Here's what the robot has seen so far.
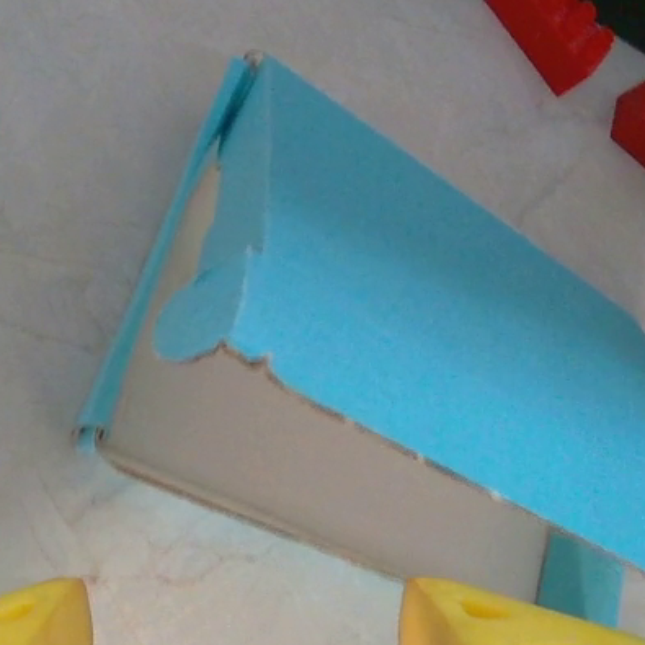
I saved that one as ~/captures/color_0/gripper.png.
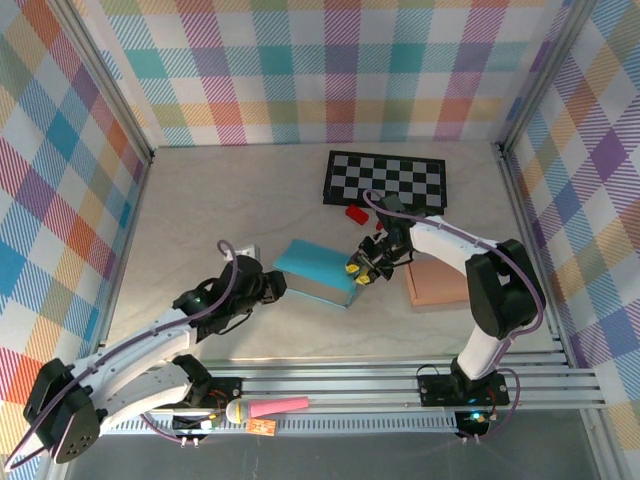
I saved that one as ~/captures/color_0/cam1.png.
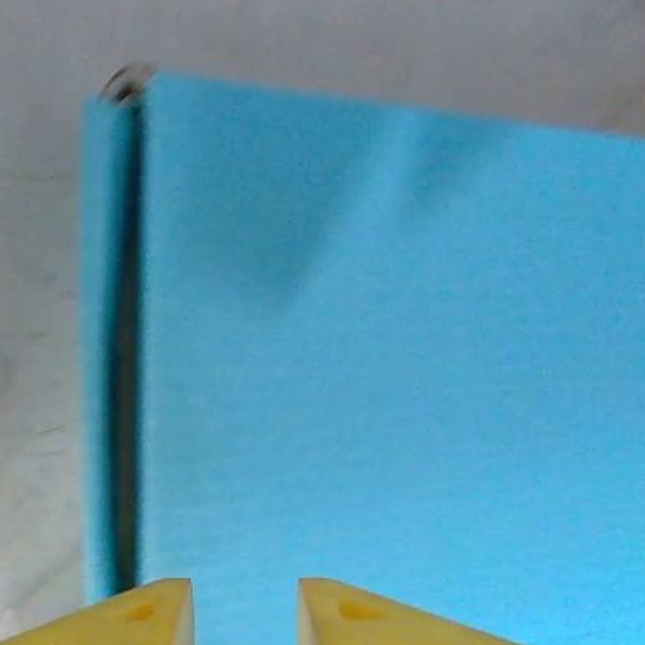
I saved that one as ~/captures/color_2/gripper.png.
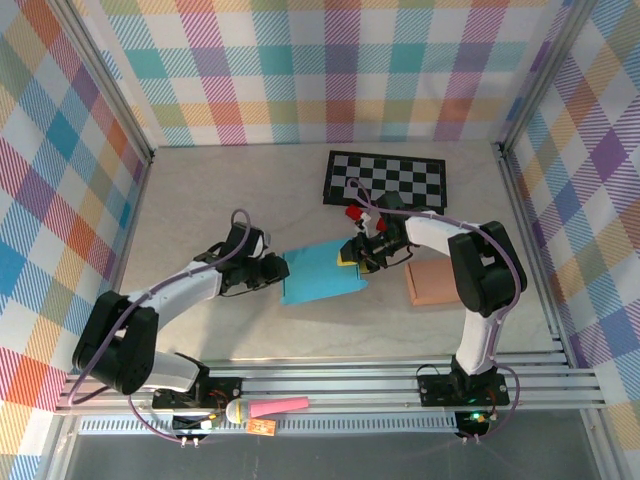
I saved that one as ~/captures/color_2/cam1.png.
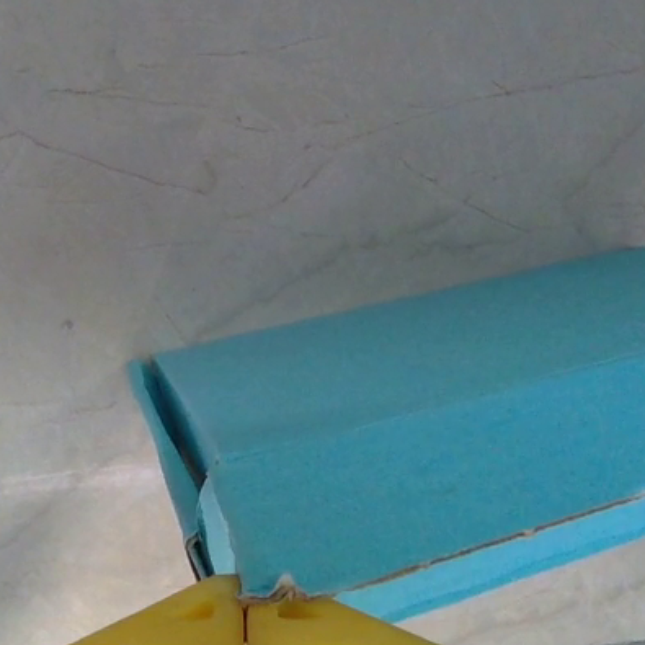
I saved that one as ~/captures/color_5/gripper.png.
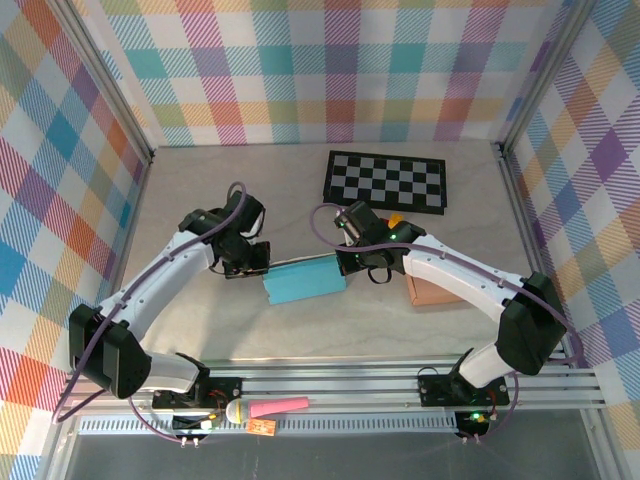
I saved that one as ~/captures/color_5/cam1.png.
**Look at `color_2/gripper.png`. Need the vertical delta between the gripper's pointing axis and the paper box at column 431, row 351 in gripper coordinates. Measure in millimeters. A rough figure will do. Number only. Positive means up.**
25

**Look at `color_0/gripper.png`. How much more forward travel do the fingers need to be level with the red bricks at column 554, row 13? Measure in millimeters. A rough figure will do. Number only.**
283

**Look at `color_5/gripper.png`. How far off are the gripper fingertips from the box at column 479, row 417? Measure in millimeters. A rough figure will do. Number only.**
59

